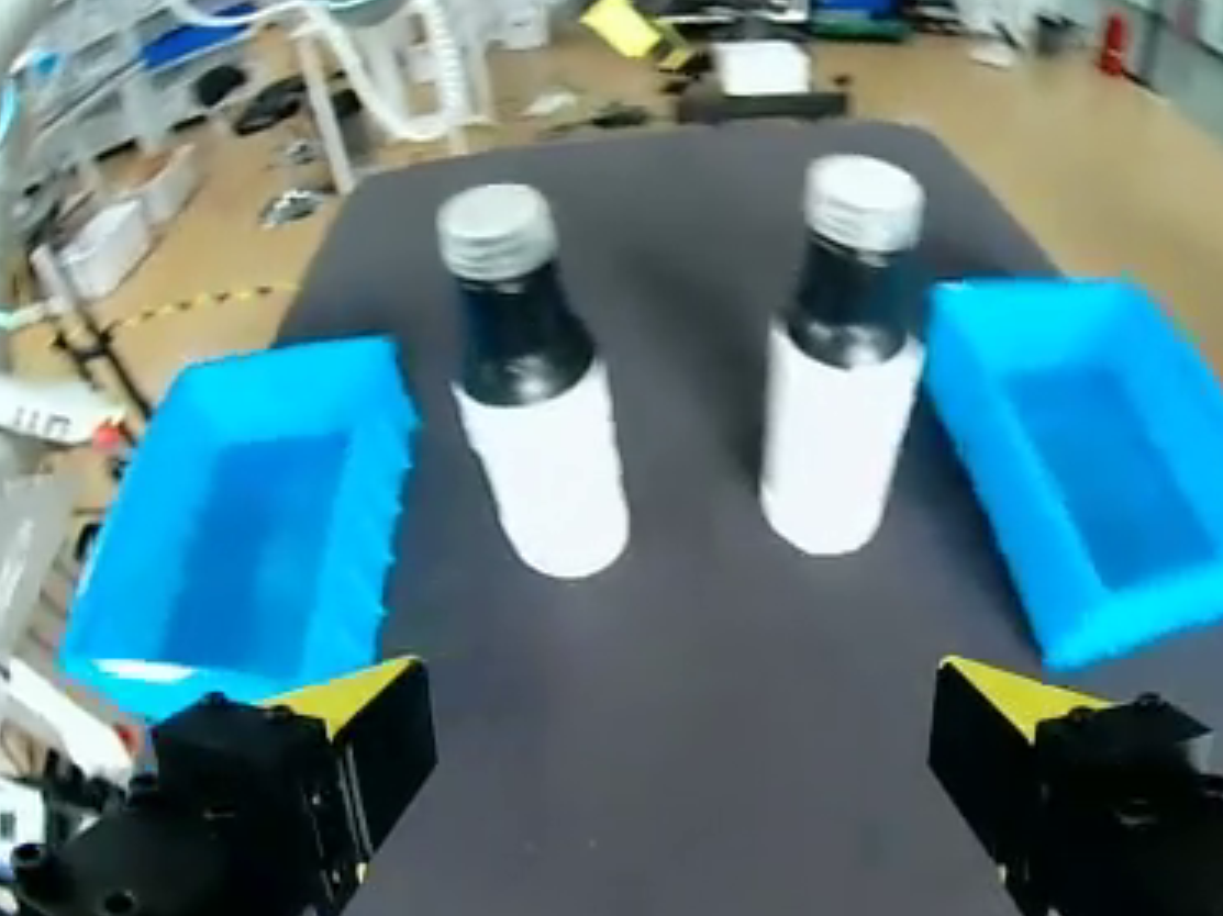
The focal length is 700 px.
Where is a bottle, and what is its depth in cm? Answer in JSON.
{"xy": [535, 400], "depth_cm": 26.4}
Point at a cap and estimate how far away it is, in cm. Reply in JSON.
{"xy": [865, 202], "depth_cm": 23.8}
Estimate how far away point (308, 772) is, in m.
0.061
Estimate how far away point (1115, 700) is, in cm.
29.4
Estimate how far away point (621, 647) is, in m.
0.328
